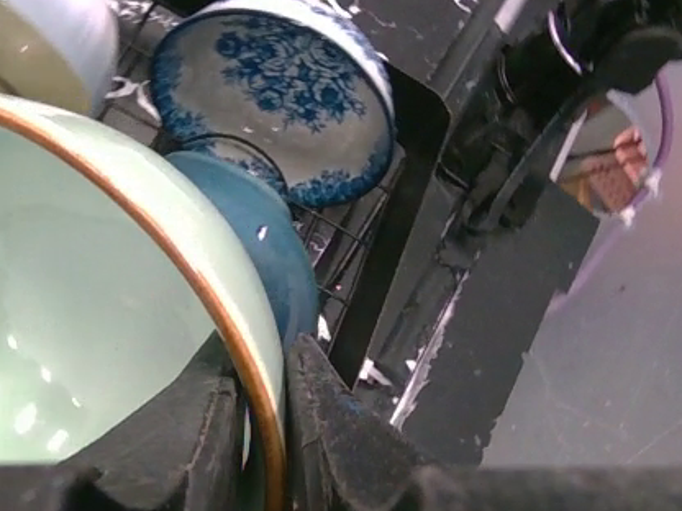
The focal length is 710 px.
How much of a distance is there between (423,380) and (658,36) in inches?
8.23

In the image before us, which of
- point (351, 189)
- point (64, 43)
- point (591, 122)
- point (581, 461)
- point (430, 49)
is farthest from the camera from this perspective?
point (591, 122)

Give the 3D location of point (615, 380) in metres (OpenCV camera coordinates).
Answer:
(0.164, 0.076, 0.441)

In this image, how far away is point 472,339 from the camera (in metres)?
0.411

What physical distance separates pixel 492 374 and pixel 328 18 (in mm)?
221

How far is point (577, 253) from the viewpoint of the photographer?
1.510 feet

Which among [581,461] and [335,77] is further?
[581,461]

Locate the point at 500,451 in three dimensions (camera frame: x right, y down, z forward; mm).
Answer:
(87, 107, 396)

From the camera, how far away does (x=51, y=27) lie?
24.9cm

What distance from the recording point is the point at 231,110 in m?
0.370

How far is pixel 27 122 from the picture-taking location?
0.105 metres

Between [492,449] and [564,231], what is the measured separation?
5.91 inches

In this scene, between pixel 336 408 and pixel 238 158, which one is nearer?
pixel 336 408

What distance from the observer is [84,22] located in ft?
0.857

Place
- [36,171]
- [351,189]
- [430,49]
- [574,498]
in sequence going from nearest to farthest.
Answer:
[574,498], [36,171], [351,189], [430,49]

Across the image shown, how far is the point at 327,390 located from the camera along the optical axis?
0.107m

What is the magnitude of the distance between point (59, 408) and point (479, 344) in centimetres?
28.4

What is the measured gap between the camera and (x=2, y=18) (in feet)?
0.789

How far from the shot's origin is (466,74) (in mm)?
473

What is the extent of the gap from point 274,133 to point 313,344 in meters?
0.262

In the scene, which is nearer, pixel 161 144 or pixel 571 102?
pixel 161 144

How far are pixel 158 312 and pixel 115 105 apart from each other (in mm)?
250

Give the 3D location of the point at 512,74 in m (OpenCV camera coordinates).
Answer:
(0.106, -0.114, 0.456)
